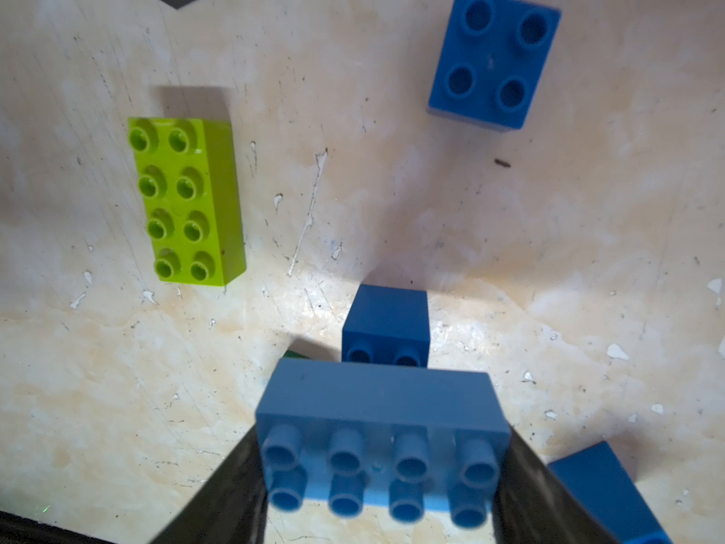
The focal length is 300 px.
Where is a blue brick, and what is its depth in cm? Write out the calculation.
Location: (500, 32)
Edge pixels: (442, 47), (540, 73)
Span in pixels = √((540 − 442)² + (73 − 47)²) = 101 px
Physical span ≈ 3.1 cm
Distance = focal length × physical span / span in pixels = 300 × 3.1 / 101 = 9.2 cm
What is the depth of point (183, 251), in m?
0.130
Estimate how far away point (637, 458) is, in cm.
15.2
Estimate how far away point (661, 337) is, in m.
0.132
